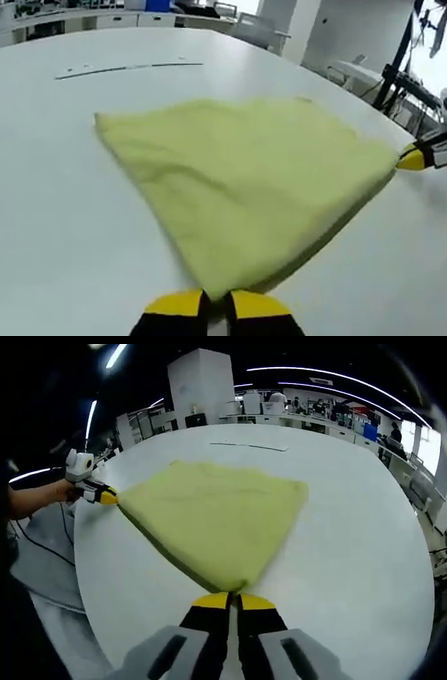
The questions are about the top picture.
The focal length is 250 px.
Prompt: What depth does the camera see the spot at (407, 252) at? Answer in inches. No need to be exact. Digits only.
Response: 7

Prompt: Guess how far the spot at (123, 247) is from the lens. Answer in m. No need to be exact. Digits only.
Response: 0.13

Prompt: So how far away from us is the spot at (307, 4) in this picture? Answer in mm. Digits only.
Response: 3540

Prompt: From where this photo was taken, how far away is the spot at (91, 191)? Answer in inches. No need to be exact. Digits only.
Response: 6

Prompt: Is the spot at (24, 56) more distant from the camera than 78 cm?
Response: no

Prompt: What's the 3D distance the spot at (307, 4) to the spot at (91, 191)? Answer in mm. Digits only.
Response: 4830

